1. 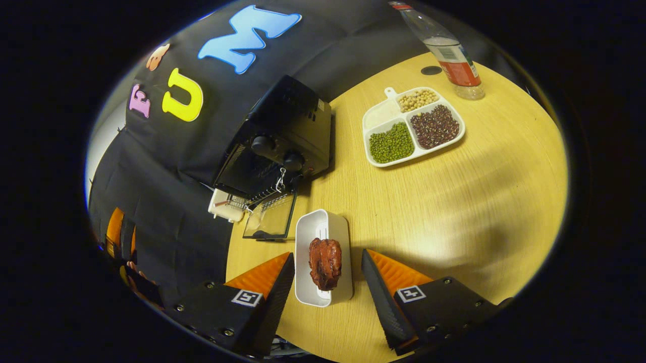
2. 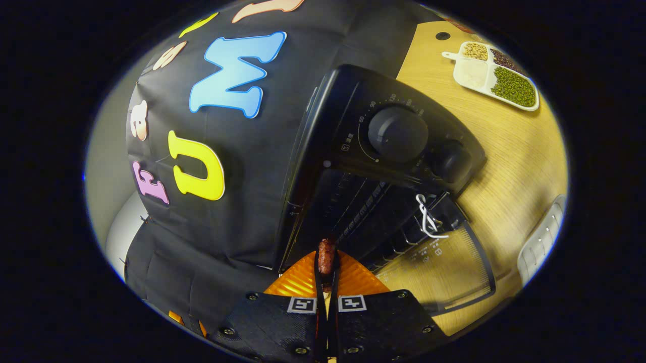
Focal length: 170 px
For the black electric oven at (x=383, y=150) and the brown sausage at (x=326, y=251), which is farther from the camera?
The brown sausage sits farther back.

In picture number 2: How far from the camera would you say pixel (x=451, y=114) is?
Roughly 82 mm.

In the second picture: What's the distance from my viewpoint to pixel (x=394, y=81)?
Its depth is about 69 mm.

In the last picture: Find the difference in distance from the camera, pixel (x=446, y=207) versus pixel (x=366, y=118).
41 mm farther.

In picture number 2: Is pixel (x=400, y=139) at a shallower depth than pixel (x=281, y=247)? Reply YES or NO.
YES

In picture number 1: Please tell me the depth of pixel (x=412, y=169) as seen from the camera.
179 mm from the camera.

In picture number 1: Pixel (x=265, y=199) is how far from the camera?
405 mm.

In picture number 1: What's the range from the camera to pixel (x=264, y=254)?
It's roughly 397 mm from the lens.

